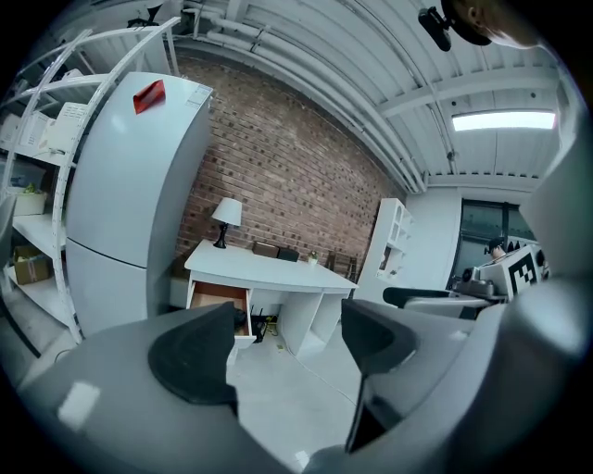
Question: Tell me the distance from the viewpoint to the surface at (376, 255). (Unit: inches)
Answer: Estimated at 72.8 in.

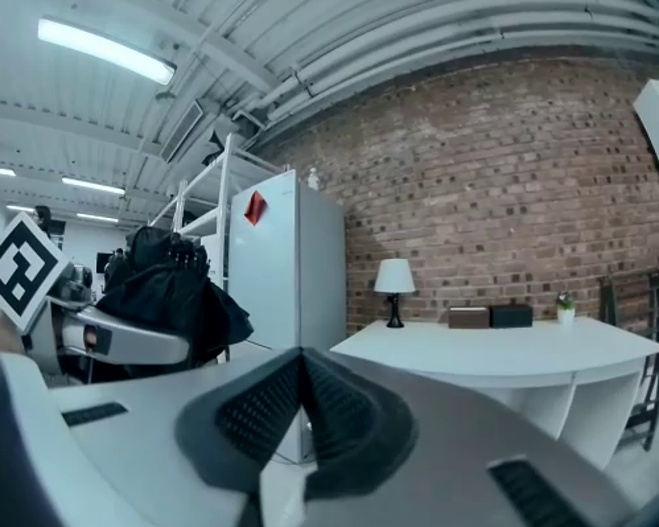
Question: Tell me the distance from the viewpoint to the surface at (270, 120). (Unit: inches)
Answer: Estimated at 62.9 in.

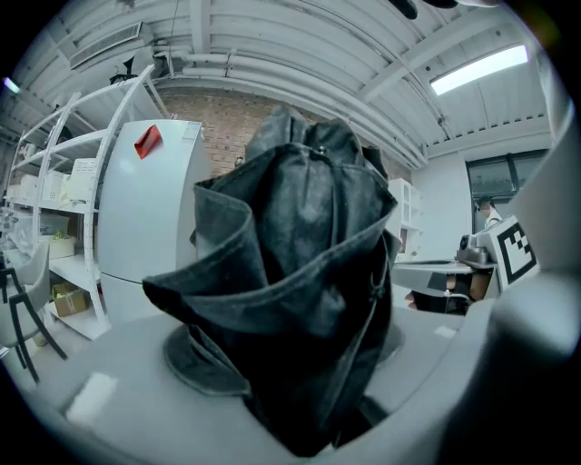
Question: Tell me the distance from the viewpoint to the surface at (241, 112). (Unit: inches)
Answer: Estimated at 44.9 in.

